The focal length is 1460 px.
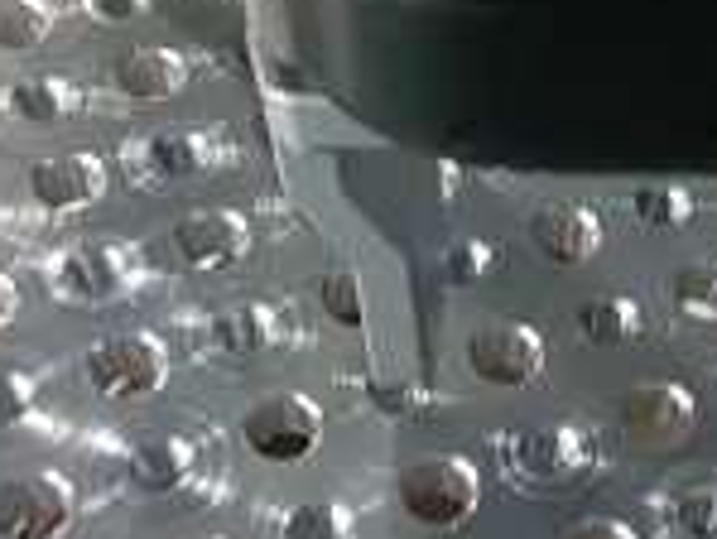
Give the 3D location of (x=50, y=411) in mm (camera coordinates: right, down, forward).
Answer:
(-35, 17, 178)

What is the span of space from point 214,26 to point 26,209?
38 mm

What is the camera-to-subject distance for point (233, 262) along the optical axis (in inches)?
7.43

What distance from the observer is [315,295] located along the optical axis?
0.608ft

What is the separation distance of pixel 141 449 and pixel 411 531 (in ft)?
0.11

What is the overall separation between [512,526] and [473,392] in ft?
0.06

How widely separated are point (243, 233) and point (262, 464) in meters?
0.03

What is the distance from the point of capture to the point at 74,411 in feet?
0.58

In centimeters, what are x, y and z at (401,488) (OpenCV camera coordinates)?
(0.5, 2.6, 17.2)

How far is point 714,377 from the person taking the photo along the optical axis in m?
0.18

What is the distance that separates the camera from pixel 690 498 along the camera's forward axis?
16.9 cm

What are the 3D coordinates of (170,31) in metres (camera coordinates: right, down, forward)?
(-0.025, -0.033, 0.209)

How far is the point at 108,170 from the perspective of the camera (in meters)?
0.20

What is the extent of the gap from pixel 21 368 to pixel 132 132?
0.04m

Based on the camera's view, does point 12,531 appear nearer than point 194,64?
Yes

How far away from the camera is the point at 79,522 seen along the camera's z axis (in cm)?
17.0

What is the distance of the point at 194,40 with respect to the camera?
20.8 cm

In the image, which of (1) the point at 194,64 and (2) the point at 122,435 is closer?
(2) the point at 122,435

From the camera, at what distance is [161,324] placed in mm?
184
